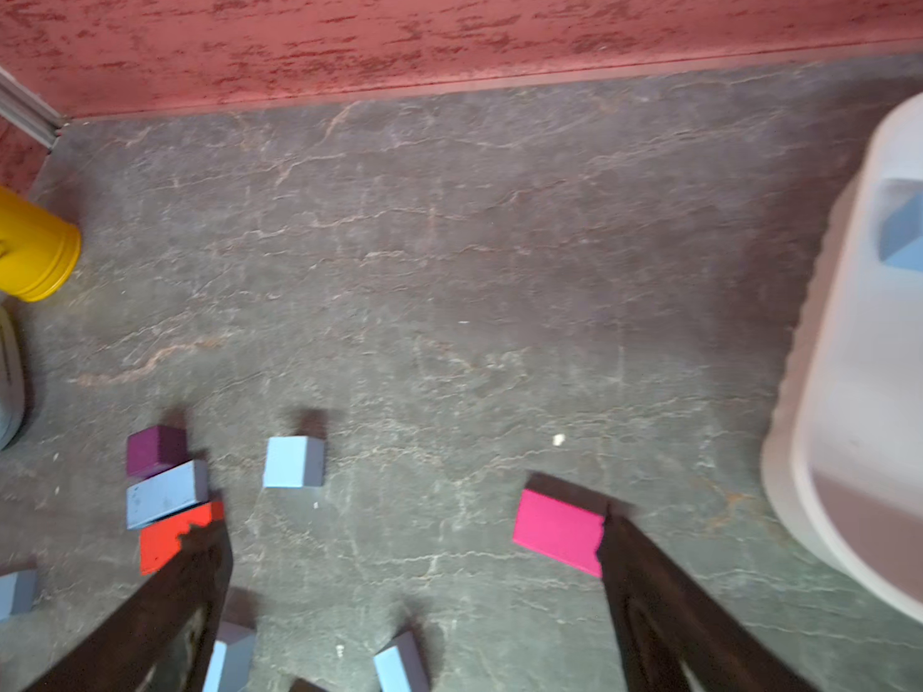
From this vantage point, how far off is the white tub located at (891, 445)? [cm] 22.1 centimetres
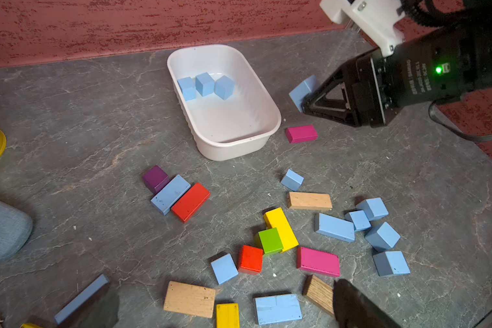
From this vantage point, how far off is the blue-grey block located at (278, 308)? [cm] 28.9 centimetres
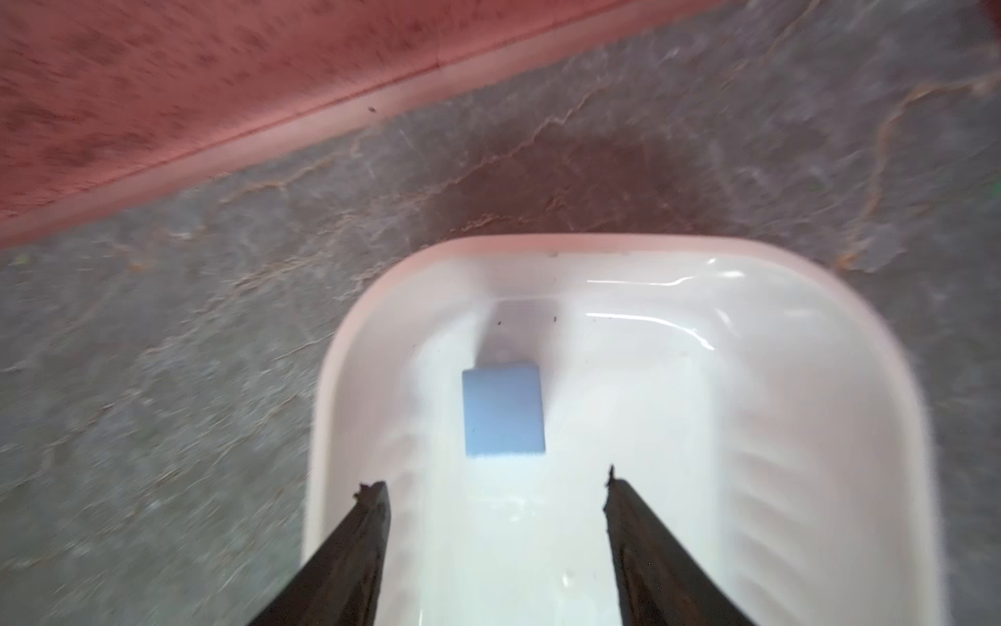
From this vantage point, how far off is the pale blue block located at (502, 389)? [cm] 13.3 centimetres
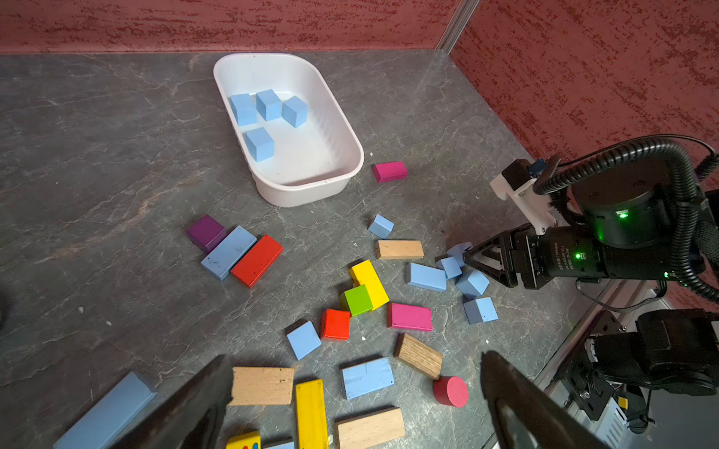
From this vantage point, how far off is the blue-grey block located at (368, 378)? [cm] 29.2 centimetres
